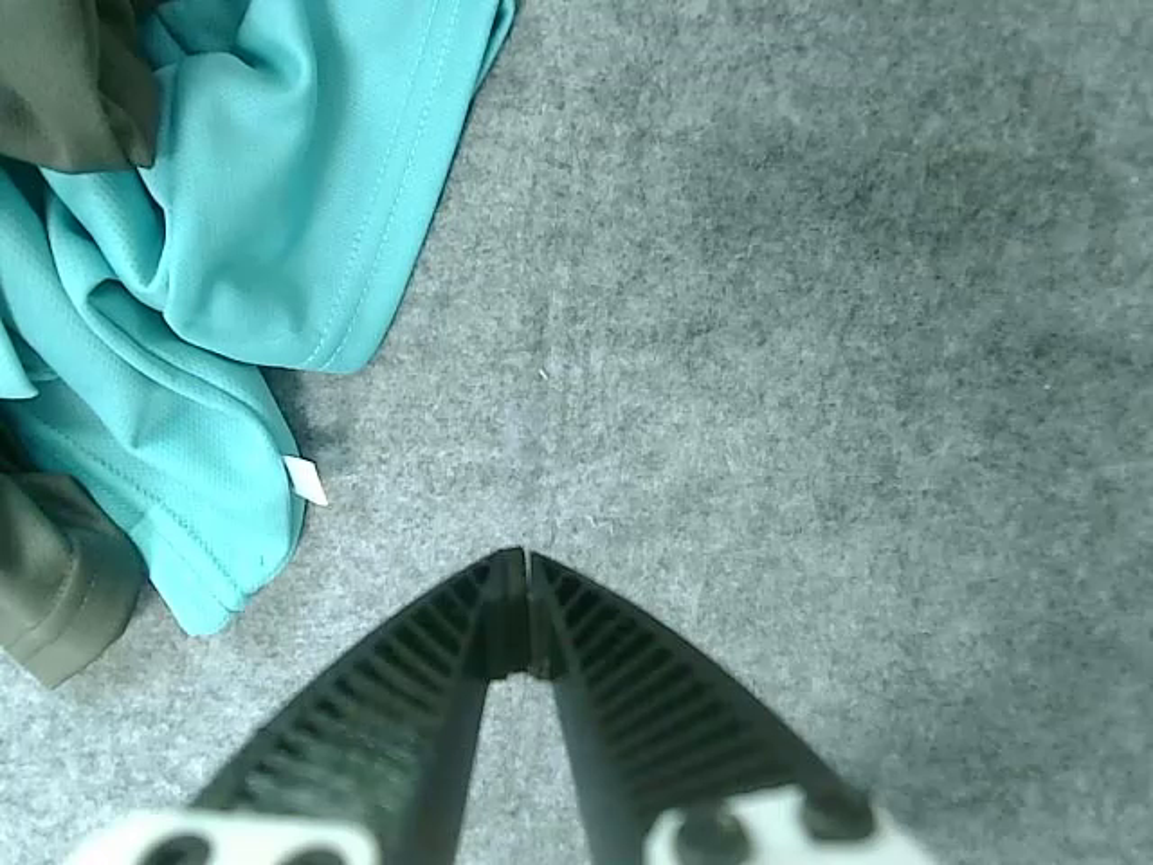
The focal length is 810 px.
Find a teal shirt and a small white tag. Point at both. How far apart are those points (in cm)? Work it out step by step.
Teal shirt: pixel (215, 233), depth ≈ 18.7 cm
Small white tag: pixel (303, 480), depth ≈ 22.5 cm
Difference across the image ≈ 5.9 cm
Depth difference = 22.5 − 18.7 = 3.8 cm
Total distance = √(difference across the image² + depth difference²) = √(5.9² + 3.8²) = 7.0 cm
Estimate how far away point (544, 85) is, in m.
0.208
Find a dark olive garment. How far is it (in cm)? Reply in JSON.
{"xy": [53, 71], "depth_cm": 15.5}
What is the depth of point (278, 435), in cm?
22.1
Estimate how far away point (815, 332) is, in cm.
21.9
